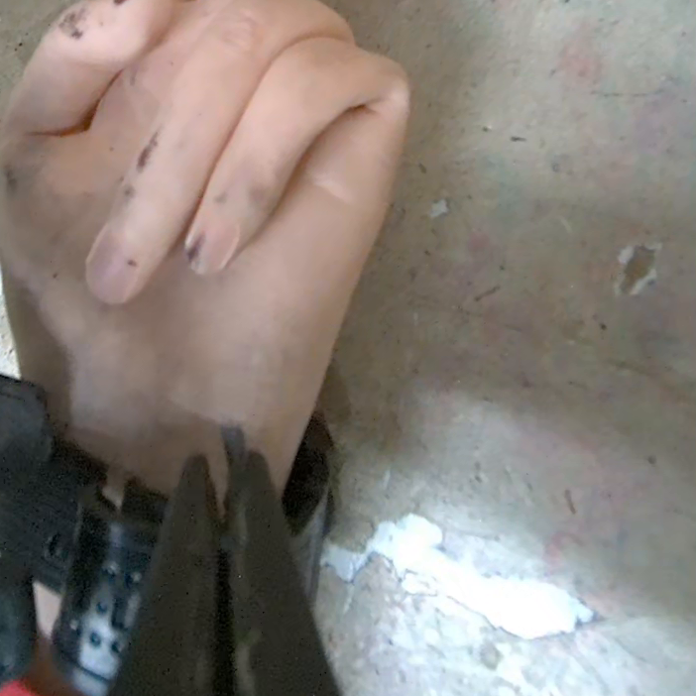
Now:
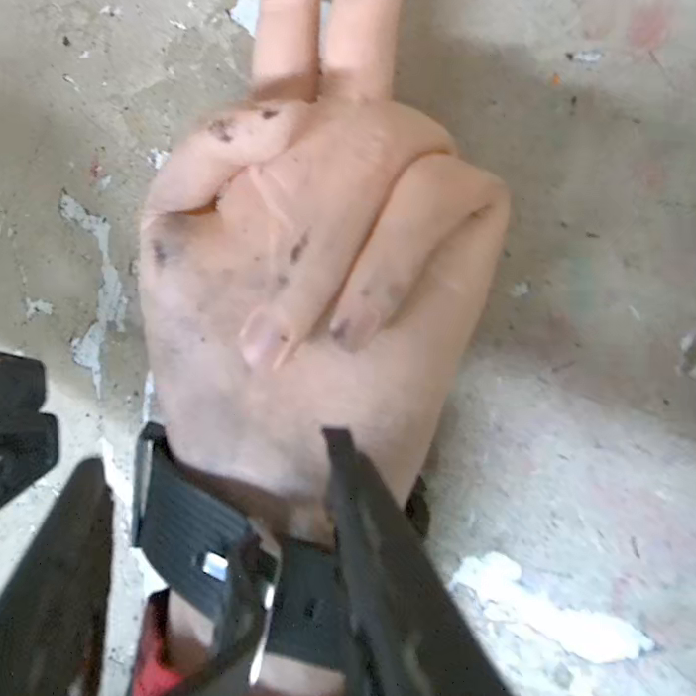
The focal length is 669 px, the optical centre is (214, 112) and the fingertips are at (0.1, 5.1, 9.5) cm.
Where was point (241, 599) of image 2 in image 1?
[81, 584]
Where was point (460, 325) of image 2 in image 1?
[351, 244]
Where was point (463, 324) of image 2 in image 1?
[355, 243]
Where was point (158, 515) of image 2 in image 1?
[8, 500]
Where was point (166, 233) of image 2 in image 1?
[19, 156]
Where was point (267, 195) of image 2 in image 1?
[138, 107]
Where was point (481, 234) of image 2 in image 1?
[371, 131]
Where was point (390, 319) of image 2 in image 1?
[255, 233]
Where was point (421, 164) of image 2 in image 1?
[298, 48]
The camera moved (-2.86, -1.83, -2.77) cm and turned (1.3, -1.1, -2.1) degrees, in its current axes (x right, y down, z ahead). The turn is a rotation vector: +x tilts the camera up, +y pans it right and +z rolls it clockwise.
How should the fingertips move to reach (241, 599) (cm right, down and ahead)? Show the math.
Match in image 1: (81, 584)
Lens distortion: small
Without the rotation = (81, 584) rotated by (-1.3, 1.1, 2.1) degrees = (75, 600)
Parallax in x = 75 - 241 = -166 px
Pixels from centre = 75 - 214 = -139 px
Depth = (focal length * move right - pixels from centre * move ahead) / parallax = (669 * (-2.86) - (-139) * (-2.77)) / (-166) = (-1913.34 - 385.03) / (-166) = -2298.37 / (-166) = 13.8 cm
Right of the camera: about 0.6 cm
Down from the camera: about 9.4 cm
Offset = (right, down, depth) - fingertips = (0.6, 9.4, 13.8) - (0.1, 5.1, 9.5) = (0.5, 4.3, 4.3) cm
Would closing now pinch that exact spot? no
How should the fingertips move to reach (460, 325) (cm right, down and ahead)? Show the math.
Match in image 1: (351, 244)
Lens distortion: small
Without the rotation = (351, 244) rotated by (-1.3, 1.1, 2.1) degrees = (360, 266)
Parallax in x = 360 - 460 = -100 px
Pixels from centre = 360 - 214 = 146 px
Depth = (focal length * move right - pixels from centre * move ahead) / parallax = (669 * (-2.86) - 146 * (-2.77)) / (-100) = (-1913.34 - (-404.42)) / (-100) = -1508.92 / (-100) = 15.1 cm
Right of the camera: about 5.6 cm
Down from the camera: about 4.5 cm
Offset = (right, down, depth) - fingertips = (5.6, 4.5, 15.1) - (0.1, 5.1, 9.5) = (5.5, -0.6, 5.6) cm
Would closing now pinch that exact spot? no
